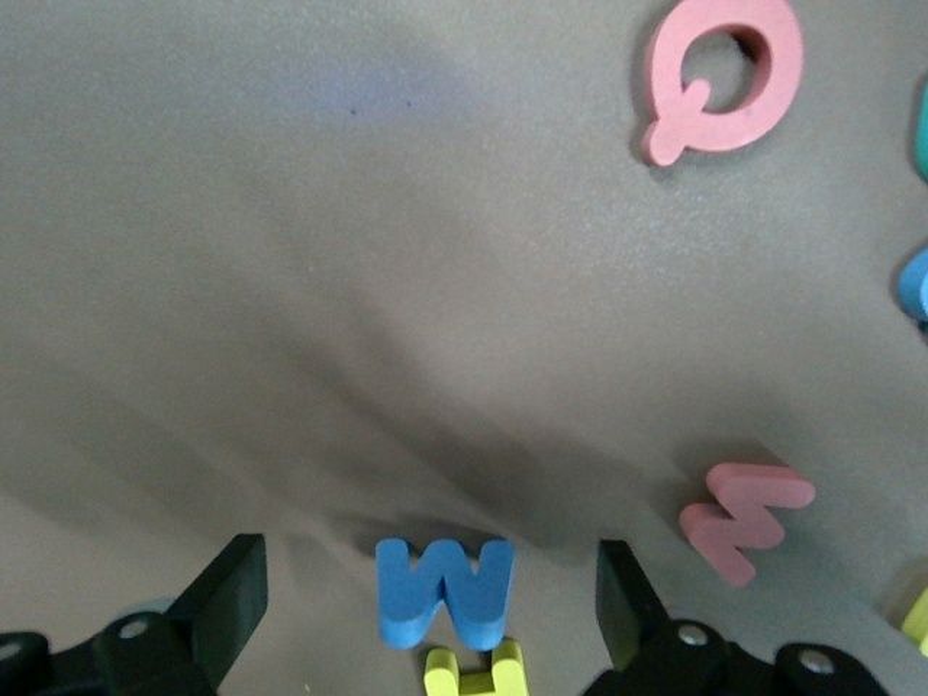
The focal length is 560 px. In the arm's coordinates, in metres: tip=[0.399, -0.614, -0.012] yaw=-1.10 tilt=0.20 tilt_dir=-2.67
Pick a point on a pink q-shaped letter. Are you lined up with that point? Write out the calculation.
Pink q-shaped letter: pixel (764, 25)
Going straight down, the gripper lands at: (433, 566)
Gap right in the picture: about 0.075 m
Gap up in the picture: about 0.137 m
Picture right, in the arm's axes = (cos(yaw), sin(yaw)) = (cos(-1.10), sin(-1.10)) = (0.454, -0.891)
Picture up, in the arm's axes = (-sin(yaw), cos(yaw)) = (0.891, 0.454)
Move = gap right * picture right + gap up * picture up = 0.075 * (0.454, -0.891) + 0.137 * (0.891, 0.454) = (0.156, -0.005) m
Goal = tip + move = (0.399, -0.614) + (0.156, -0.005) = (0.555, -0.619) m
Distance to move = sqrt(0.156^2 + (-0.005)^2) = 0.156 m
Lined up (within 0.02 m)? 0.156 >= 0.02, so no
